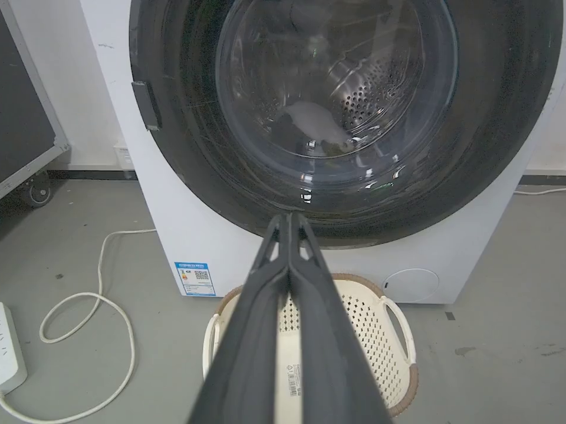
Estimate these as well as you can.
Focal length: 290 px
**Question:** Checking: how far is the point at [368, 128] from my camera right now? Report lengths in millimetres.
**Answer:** The point at [368, 128] is at a depth of 441 mm.

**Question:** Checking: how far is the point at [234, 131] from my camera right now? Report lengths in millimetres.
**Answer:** The point at [234, 131] is at a depth of 431 mm.

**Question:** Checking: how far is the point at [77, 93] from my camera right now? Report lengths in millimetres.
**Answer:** The point at [77, 93] is at a depth of 981 mm.

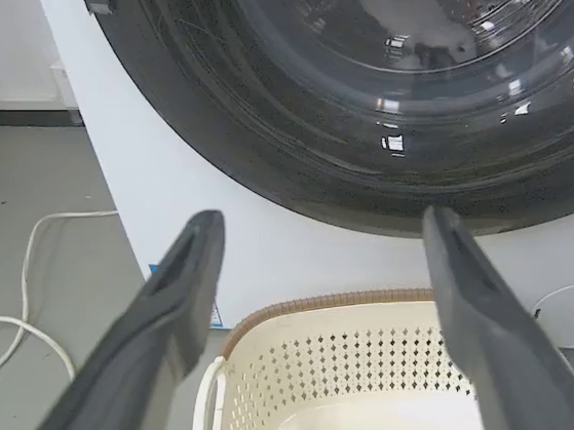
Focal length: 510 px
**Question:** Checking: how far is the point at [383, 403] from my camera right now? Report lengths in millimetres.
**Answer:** The point at [383, 403] is at a depth of 572 mm.

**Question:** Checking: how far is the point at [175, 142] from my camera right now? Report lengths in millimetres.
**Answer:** The point at [175, 142] is at a depth of 472 mm.

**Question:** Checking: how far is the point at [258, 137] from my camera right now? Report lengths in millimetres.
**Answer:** The point at [258, 137] is at a depth of 416 mm.

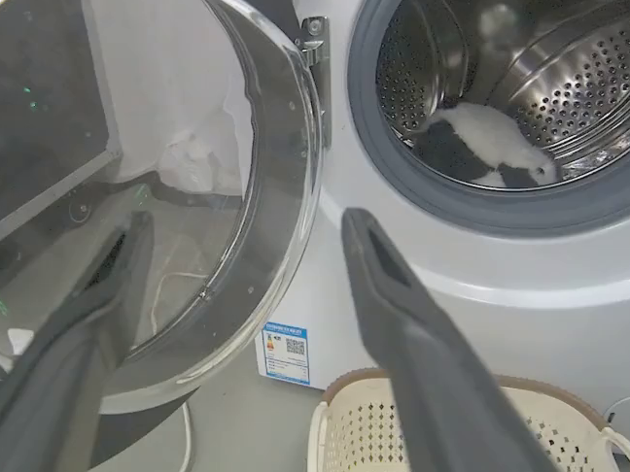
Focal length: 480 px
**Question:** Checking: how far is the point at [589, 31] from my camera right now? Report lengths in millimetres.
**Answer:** The point at [589, 31] is at a depth of 700 mm.

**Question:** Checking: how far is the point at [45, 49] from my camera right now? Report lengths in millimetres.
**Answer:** The point at [45, 49] is at a depth of 231 mm.

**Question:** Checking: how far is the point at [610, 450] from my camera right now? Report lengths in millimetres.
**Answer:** The point at [610, 450] is at a depth of 525 mm.

